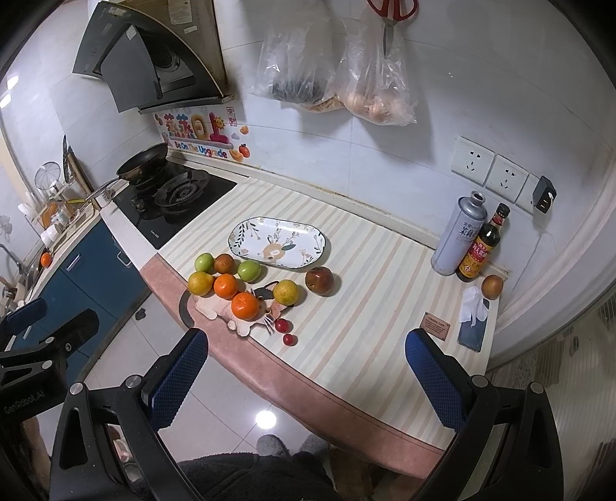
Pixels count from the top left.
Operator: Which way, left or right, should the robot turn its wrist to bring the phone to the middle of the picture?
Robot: right
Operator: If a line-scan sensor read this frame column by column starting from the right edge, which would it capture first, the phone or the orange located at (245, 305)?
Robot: the phone
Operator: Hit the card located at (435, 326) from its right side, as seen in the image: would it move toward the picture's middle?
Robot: yes
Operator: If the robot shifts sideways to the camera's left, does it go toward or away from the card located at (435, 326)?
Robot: away from
